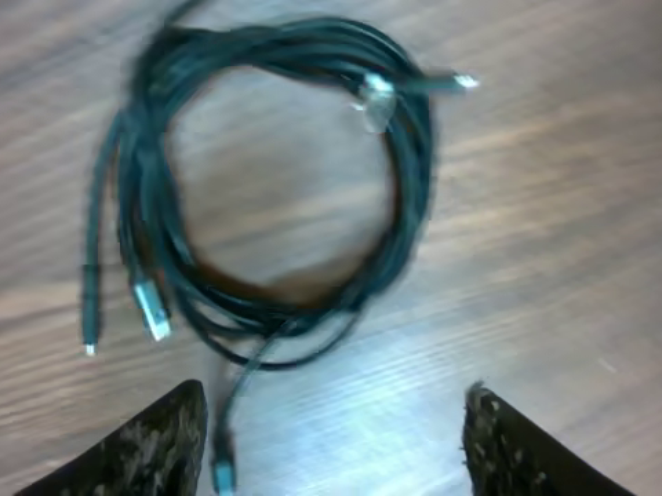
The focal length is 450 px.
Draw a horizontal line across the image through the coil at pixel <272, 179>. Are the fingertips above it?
No.
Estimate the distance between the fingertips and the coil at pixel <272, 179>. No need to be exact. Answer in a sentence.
The separation between the fingertips and the coil at pixel <272, 179> measures 12 cm.
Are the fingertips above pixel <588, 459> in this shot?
Yes.
